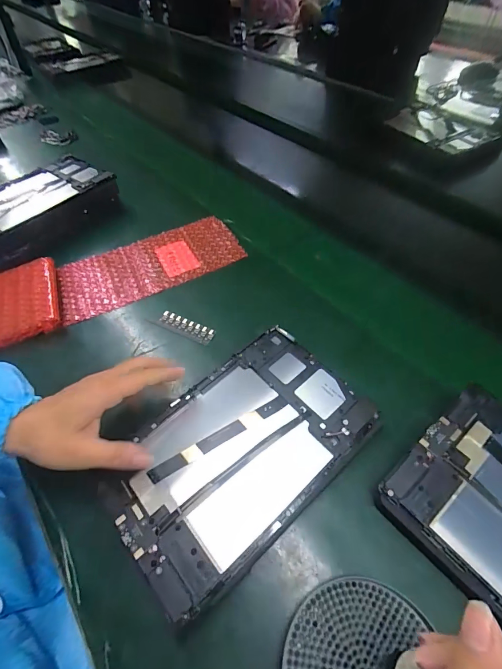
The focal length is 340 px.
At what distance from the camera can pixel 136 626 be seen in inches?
10.22

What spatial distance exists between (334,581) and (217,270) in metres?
0.38

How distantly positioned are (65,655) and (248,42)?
1.69 metres

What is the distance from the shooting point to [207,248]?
51.1 cm

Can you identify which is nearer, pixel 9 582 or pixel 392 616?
pixel 392 616

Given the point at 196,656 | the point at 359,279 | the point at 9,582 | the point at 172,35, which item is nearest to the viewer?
the point at 196,656

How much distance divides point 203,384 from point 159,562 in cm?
15.3

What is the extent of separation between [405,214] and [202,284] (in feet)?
1.43

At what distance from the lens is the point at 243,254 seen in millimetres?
495

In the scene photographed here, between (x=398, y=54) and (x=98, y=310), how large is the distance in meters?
1.03

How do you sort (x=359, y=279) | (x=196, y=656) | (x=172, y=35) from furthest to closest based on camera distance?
(x=172, y=35)
(x=359, y=279)
(x=196, y=656)

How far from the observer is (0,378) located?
0.30 m

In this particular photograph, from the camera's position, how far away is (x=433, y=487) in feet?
0.93

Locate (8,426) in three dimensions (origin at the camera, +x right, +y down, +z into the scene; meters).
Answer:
(-0.195, 0.074, 0.271)

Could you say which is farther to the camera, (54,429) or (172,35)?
(172,35)

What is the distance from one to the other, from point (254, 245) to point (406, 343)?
254 millimetres

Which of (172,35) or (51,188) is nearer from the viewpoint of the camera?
(51,188)

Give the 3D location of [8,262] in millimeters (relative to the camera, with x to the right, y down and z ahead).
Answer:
(-354, -105, 493)

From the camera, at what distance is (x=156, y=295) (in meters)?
0.46

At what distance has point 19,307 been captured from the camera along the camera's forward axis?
1.423 feet

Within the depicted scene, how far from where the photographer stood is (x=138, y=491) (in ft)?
0.96

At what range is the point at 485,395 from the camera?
0.32 meters

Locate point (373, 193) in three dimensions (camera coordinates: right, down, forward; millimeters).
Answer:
(260, -300, 720)
